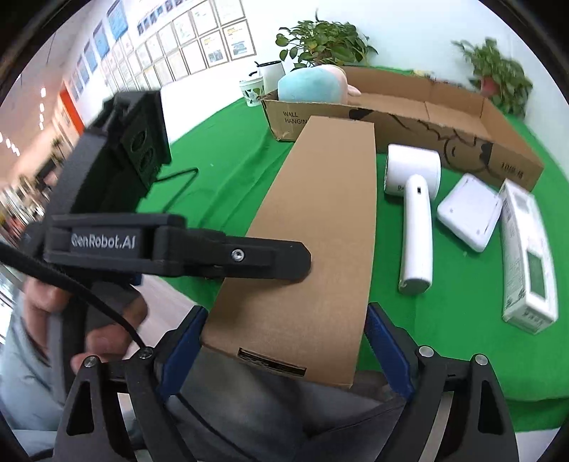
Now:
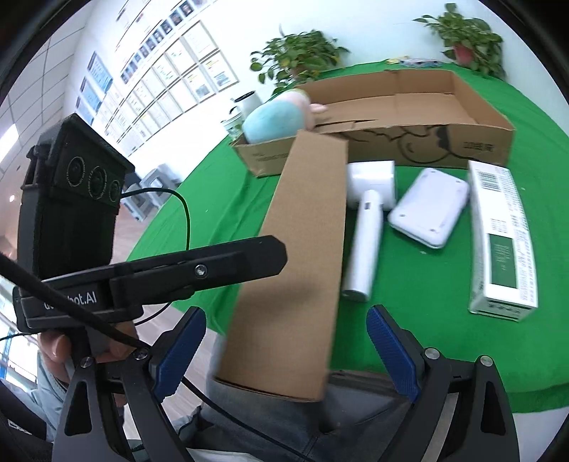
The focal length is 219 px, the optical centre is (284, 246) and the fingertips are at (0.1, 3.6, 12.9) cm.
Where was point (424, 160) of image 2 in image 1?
[460, 167]
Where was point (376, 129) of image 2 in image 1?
[429, 124]
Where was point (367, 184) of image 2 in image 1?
[414, 169]
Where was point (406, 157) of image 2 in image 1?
[446, 159]
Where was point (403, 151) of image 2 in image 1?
[446, 152]
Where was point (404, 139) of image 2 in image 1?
[451, 141]
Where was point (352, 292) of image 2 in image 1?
[416, 281]
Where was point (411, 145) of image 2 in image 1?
[454, 149]
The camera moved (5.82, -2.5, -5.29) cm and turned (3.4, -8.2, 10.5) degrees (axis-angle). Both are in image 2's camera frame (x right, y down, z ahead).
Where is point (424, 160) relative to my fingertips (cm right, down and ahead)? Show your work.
Match in image 1: (460, 167)
Lens distortion: too large to triangulate
Depth ~ 23.8 cm
Right of the camera ~ 19.1 cm
Down from the camera ~ -11.8 cm
Offset = (right, down, depth) - fingertips = (19.1, -11.8, 23.8) - (0.1, 3.6, 12.9) = (19.0, -15.4, 10.9) cm
Between the fingers? no
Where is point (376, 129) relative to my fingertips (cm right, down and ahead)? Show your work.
Match in image 1: (429, 124)
Lens distortion: too large to triangulate
Depth ~ 23.0 cm
Right of the camera ~ 11.6 cm
Down from the camera ~ -14.8 cm
Offset = (right, down, depth) - fingertips = (11.6, -14.8, 23.0) - (0.1, 3.6, 12.9) = (11.5, -18.4, 10.1) cm
Between the fingers? no
